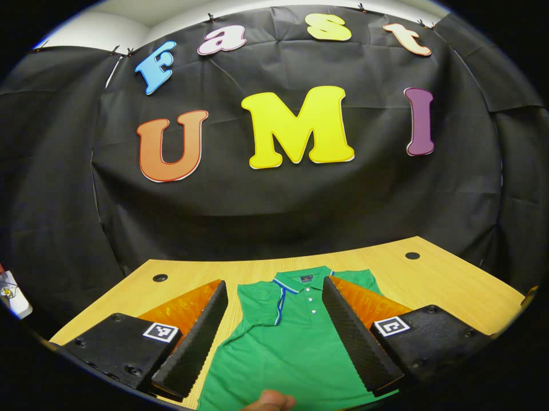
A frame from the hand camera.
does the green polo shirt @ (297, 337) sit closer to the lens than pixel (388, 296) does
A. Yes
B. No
A.
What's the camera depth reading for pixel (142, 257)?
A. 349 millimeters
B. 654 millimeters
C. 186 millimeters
B.
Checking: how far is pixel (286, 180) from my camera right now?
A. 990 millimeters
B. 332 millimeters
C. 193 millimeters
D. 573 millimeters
D.
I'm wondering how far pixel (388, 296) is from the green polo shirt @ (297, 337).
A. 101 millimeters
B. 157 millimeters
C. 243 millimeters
C.
